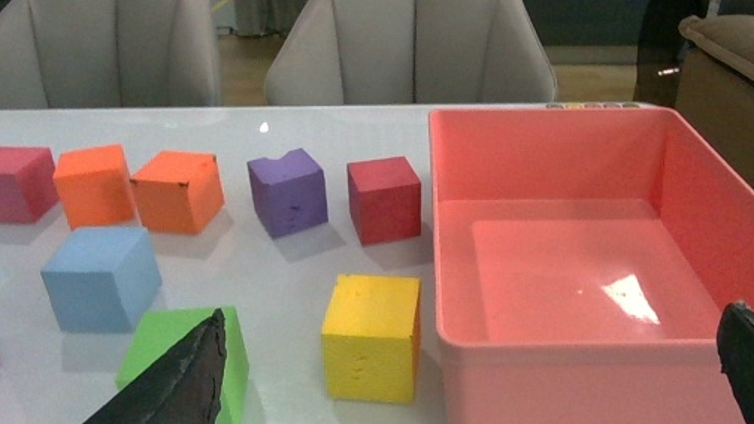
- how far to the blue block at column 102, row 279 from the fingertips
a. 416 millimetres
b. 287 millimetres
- a
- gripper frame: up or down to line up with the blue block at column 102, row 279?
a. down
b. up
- a
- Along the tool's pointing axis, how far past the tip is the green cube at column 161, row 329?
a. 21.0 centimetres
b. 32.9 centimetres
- a
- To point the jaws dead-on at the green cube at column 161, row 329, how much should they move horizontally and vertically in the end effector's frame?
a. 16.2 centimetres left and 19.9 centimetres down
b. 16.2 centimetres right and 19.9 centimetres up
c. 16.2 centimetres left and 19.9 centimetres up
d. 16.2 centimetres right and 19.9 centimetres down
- a
